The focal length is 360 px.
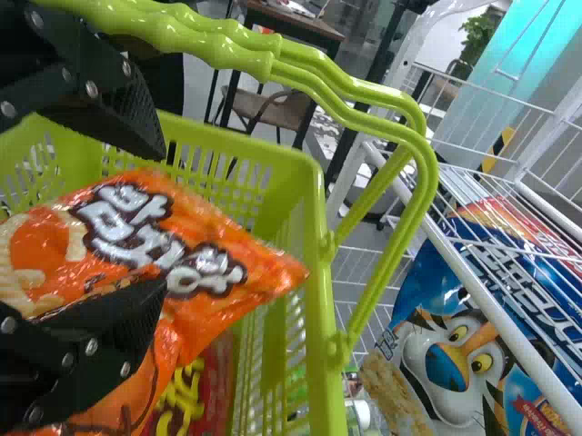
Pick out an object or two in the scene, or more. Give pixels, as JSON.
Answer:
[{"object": "orange bag", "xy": [210, 246]}]

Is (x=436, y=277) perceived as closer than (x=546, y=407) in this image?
No

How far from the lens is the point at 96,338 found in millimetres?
114

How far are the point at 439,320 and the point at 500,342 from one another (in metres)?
0.071

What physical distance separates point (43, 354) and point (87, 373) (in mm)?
23

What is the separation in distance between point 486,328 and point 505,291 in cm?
4.5

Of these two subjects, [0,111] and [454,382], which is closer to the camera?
[0,111]

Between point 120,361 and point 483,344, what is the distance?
0.366m

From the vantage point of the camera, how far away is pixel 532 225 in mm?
428

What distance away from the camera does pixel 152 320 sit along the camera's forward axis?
14.5cm

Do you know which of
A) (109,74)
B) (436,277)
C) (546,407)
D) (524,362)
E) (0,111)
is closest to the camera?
(0,111)

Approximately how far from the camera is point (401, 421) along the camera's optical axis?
0.422 metres

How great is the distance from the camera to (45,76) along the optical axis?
3.75 inches

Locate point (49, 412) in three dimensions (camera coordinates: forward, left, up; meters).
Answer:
(0.100, 0.069, -0.056)

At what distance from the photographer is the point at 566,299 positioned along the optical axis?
35.4 cm

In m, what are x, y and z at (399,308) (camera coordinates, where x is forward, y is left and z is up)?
(0.487, -0.142, -0.126)

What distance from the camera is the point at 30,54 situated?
0.099 metres

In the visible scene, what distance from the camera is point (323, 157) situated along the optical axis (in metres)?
2.769
